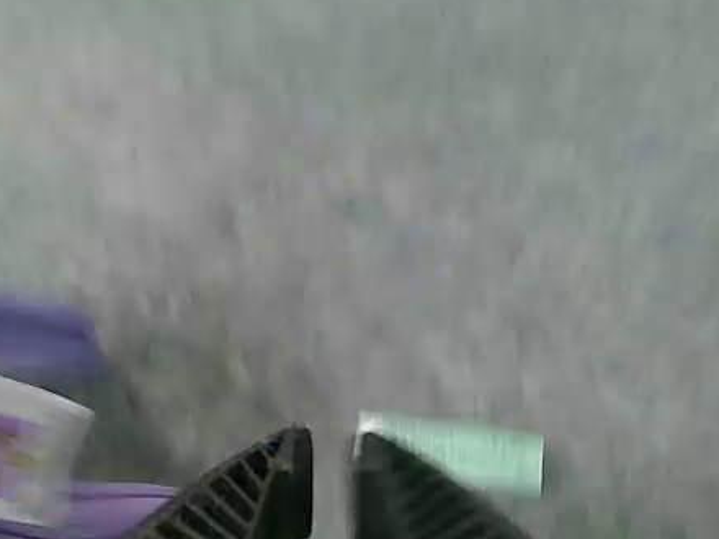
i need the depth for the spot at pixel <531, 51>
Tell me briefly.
Relative to the camera, the spot at pixel <531, 51> sits at a depth of 355 mm.
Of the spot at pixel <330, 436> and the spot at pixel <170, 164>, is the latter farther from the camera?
yes
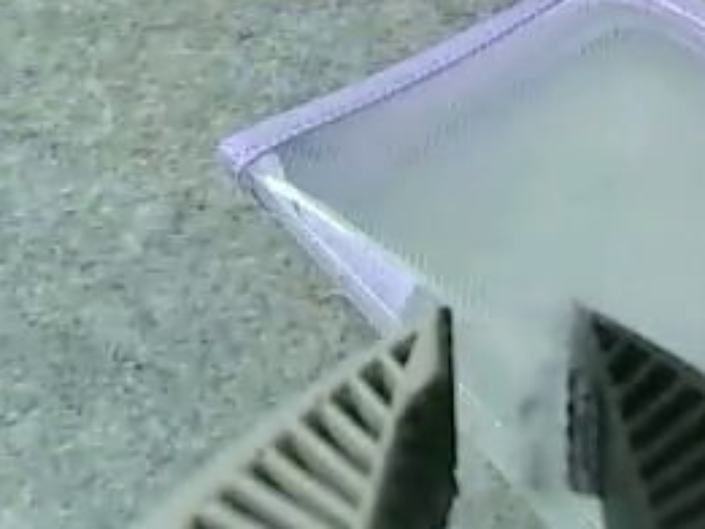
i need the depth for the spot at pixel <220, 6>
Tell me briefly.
Relative to the camera, the spot at pixel <220, 6> sits at a depth of 353 mm.
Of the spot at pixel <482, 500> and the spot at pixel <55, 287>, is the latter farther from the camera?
yes
